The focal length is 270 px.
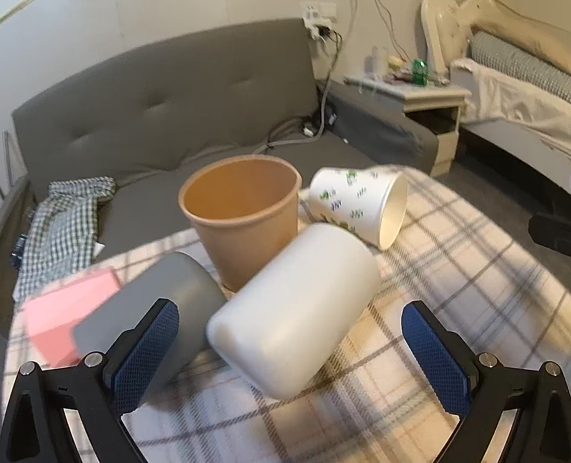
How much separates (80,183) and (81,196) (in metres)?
0.067

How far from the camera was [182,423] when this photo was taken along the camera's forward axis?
0.473 feet

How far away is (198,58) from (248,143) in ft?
1.194

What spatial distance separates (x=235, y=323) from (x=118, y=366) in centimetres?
7.7

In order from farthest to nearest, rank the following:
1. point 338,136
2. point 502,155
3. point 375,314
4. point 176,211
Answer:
point 502,155
point 338,136
point 176,211
point 375,314

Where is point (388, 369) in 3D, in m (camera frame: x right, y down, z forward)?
(0.072, 0.098, 0.165)

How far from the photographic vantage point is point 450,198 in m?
0.298

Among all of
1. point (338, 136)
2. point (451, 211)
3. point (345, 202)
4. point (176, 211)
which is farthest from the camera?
point (338, 136)

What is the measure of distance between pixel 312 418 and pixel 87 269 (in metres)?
0.289

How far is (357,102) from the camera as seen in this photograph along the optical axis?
2.622 ft

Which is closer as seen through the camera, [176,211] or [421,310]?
[421,310]

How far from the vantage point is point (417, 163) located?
2.136 ft

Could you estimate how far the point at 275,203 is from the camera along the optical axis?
0.767 ft

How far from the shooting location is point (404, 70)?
102.1 cm

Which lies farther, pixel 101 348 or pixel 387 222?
pixel 387 222

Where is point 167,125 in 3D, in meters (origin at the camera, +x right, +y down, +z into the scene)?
(-0.399, -0.354, 0.812)

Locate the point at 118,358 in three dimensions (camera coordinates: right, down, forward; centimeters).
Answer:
(-5.1, 3.9, 6.6)

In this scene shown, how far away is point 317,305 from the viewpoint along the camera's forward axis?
146mm

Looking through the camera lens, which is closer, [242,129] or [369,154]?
[369,154]

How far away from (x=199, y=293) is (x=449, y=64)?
1614 millimetres

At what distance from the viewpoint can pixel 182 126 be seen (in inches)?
32.80

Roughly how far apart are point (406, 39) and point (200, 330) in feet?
5.137

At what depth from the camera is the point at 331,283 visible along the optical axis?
15.3cm
